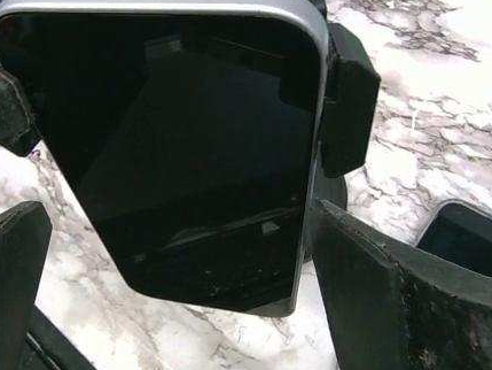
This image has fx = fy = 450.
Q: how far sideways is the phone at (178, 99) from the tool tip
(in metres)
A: Right: 0.003m.
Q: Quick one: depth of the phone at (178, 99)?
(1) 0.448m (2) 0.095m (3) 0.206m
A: 2
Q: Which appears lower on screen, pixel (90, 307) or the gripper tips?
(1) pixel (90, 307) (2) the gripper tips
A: 1
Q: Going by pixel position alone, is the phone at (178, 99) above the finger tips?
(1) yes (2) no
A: 1
